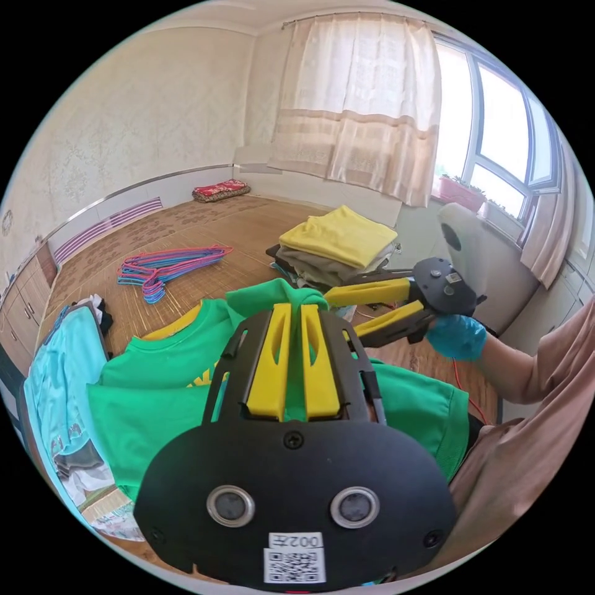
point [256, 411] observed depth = 60 millimeters
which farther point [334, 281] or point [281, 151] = Point [281, 151]
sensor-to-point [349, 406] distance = 60 millimeters
